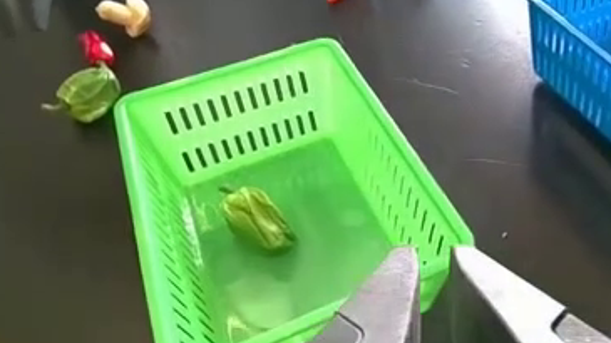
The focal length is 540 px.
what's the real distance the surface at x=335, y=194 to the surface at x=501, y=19 0.201 metres
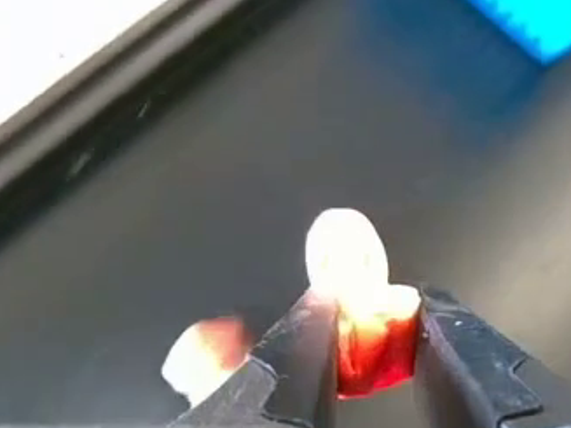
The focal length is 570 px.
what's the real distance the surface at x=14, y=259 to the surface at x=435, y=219 0.143 metres
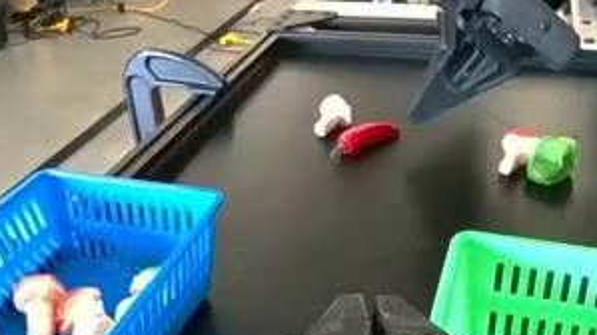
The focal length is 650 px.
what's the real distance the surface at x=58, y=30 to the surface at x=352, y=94 3.437 metres
